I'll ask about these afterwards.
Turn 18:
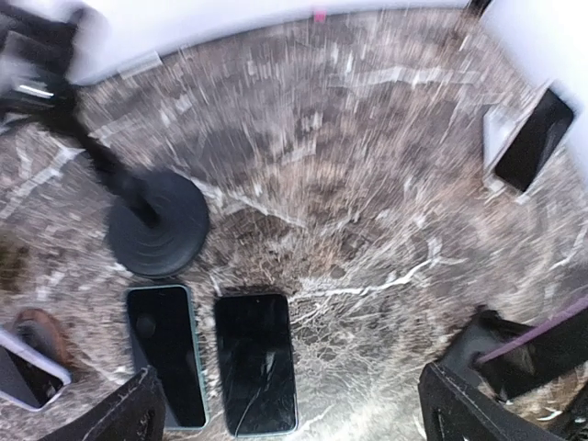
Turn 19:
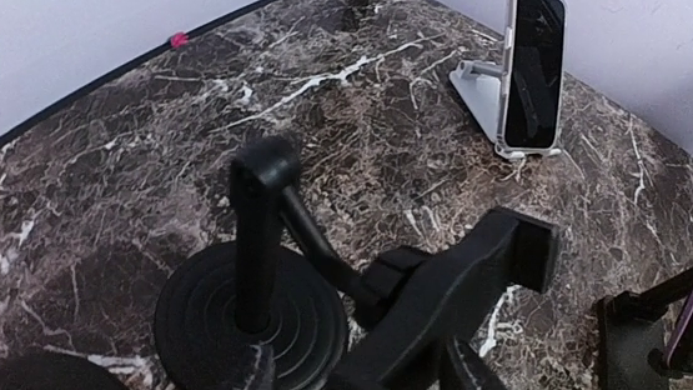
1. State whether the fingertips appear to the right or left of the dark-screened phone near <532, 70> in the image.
left
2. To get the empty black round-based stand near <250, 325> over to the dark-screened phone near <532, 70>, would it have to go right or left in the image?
right
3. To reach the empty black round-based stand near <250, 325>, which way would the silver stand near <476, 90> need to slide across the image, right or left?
left
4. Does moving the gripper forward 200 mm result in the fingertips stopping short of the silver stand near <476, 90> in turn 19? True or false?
True.
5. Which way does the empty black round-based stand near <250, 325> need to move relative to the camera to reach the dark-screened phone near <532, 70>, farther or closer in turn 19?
farther
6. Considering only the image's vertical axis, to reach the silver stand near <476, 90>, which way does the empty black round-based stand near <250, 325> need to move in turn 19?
up
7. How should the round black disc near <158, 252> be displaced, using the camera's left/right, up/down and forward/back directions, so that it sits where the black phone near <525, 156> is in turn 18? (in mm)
right by 419, up by 110 and forward by 21
